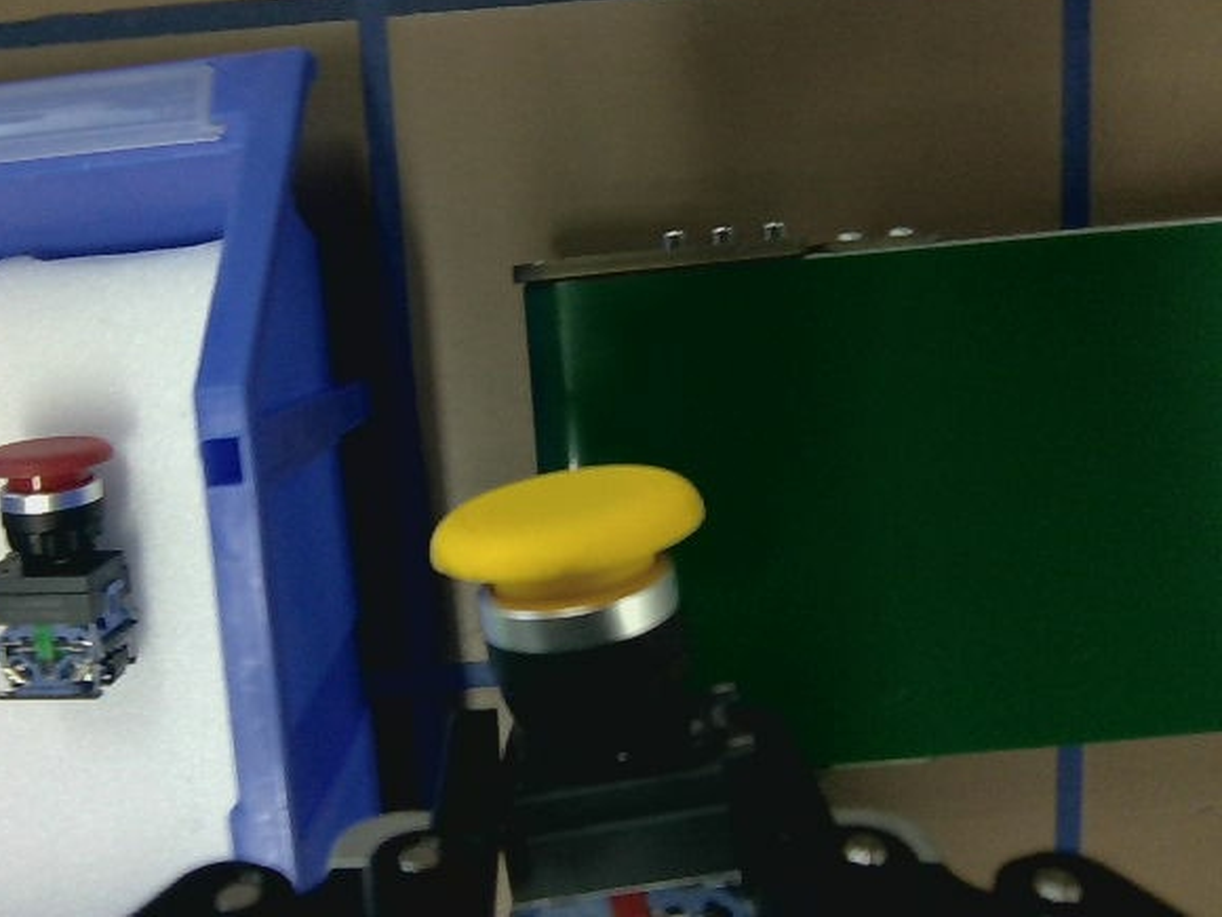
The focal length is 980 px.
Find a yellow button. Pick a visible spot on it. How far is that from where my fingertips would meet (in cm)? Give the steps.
Where the fingertips would meet: at (629, 765), depth ≈ 16.0 cm
Yellow button: at (555, 538), depth ≈ 14.1 cm
Forward = object depth − fingertip depth = 14.1 − 16.0 = -1.9 cm
Right of the fingertips ≈ -1.2 cm
Down from the fingertips ≈ -4.0 cm
Straight-line distance = √(forward² + right² + down²) = √((-1.9)² + (-1.2)² + (-4.0)²) = 4.6 cm
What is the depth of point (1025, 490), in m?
0.284
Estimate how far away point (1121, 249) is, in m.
0.275
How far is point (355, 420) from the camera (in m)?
0.319
